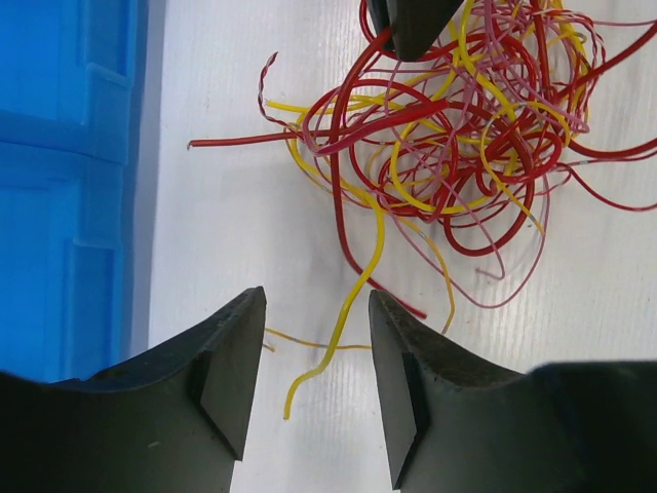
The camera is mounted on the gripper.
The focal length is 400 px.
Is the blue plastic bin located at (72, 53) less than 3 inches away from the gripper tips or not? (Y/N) N.
